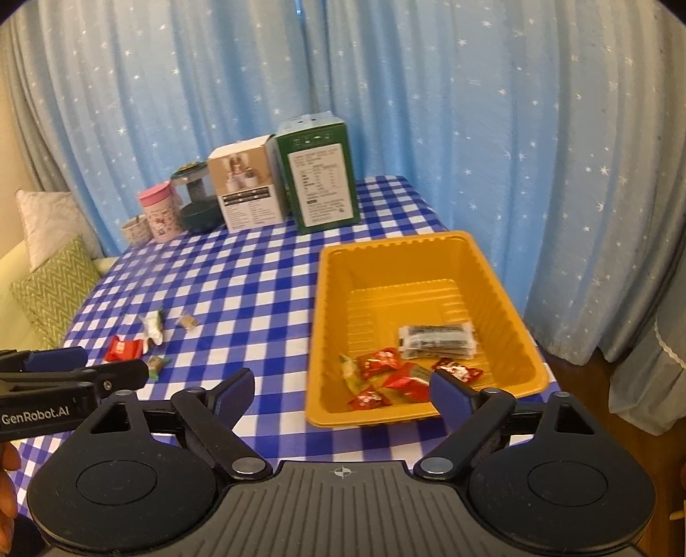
[request] distance from camera to the orange tray at (399, 247) (mm)? Format: JSON
[reply] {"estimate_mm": 437}
[request] Estimate the real-world distance between the spot at (600, 196) and the small brown sweet at (188, 321). Use mm. Format: JSON
[reply] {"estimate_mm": 1072}
[request] how about the red candy at (122, 348), is it farther than 600 mm from the camera
Format: JSON
[reply] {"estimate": false}
[request] Is the green-ended sweet at (157, 364) or is the small brown sweet at (188, 321) the farther one from the camera? Format: JSON
[reply] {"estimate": "small brown sweet"}
[request] Range to the white wrapper at (153, 328) (mm)? Format: JSON
[reply] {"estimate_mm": 440}
[request] Need the farther of the dark snack pack at (437, 341) and the spot at (600, 196) from the camera. Format: JSON
[reply] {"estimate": "spot at (600, 196)"}
